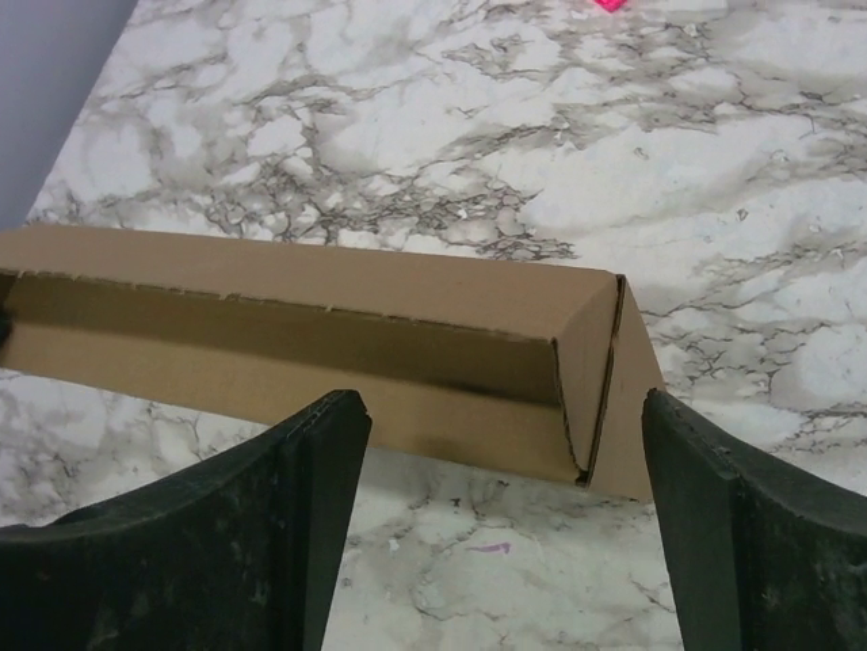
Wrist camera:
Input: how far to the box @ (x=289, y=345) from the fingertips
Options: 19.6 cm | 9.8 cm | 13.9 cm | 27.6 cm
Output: 9.8 cm
